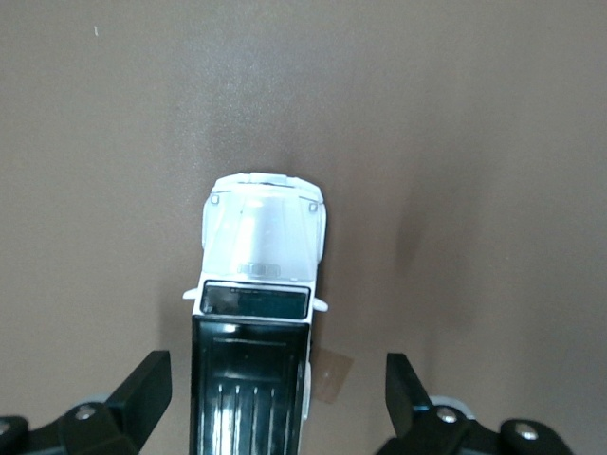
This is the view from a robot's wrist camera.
<question>Check whether the jeep located at (x=261, y=256) sits less than 70 mm away from the jaw tips. Return a boolean.</question>
<answer>True</answer>
